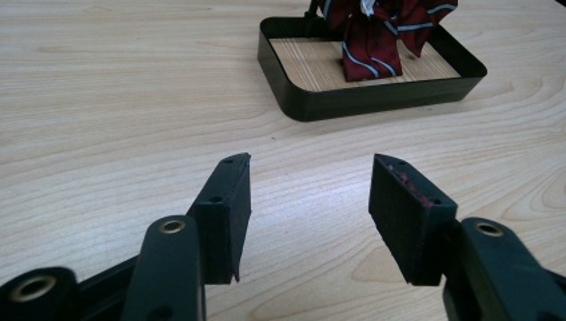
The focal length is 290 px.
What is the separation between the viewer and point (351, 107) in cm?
22.9

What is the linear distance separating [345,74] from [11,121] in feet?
0.791

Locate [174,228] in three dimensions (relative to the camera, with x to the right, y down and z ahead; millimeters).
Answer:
(-26, 16, 69)

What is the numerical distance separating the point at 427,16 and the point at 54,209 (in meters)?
0.321

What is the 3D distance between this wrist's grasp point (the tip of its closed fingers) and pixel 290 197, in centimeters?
7.3

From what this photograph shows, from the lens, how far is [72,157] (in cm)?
17.2

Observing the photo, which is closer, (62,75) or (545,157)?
(62,75)

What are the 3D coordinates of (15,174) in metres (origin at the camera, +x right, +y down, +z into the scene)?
(-0.149, 0.008, 0.160)

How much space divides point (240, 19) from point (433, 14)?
0.603 feet

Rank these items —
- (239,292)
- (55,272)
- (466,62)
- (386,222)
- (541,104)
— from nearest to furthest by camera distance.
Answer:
(55,272) < (386,222) < (239,292) < (466,62) < (541,104)

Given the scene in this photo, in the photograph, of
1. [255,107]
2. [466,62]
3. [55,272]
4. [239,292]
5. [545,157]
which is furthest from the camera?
[466,62]

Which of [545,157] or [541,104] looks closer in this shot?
[545,157]

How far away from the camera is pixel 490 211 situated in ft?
0.680

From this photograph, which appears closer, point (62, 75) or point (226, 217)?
point (226, 217)

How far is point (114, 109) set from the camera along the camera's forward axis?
0.199 meters

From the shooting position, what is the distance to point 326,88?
239 millimetres

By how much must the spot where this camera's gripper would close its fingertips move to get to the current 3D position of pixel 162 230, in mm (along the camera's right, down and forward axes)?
(-37, 9, -47)

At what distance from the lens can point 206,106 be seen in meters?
0.216

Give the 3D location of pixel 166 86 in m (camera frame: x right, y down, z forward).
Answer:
(-0.089, -0.057, 0.220)

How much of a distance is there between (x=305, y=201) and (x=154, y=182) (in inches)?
3.65

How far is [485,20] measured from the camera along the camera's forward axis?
411 mm

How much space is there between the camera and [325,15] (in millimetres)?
236

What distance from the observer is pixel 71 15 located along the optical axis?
24.8cm

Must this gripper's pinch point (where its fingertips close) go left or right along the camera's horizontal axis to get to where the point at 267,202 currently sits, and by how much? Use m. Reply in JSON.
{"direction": "left", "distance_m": 0.019}

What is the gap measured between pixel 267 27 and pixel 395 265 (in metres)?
0.212

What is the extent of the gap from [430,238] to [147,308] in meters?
0.065

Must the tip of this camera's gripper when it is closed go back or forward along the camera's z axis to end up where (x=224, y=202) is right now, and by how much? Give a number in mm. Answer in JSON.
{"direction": "back", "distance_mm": 40}
